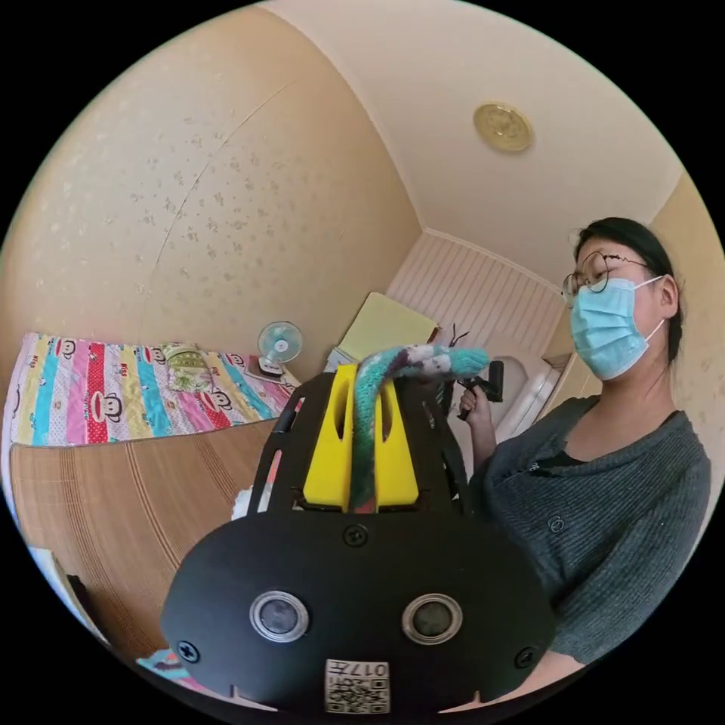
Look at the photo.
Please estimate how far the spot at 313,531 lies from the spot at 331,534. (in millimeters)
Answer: about 5 mm
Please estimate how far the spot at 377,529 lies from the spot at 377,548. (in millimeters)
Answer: about 6 mm
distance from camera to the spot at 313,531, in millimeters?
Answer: about 47 mm
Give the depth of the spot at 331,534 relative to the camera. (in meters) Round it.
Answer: about 0.05 m
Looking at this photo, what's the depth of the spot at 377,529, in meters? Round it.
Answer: about 0.05 m
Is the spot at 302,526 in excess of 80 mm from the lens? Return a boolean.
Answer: false
